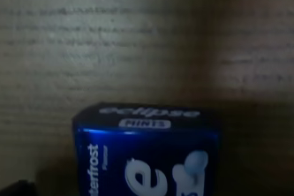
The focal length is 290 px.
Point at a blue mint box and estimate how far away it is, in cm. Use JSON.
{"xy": [147, 168], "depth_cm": 7.5}
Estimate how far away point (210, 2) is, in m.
0.086
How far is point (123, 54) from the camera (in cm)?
9.1
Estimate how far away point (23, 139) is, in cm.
9.8
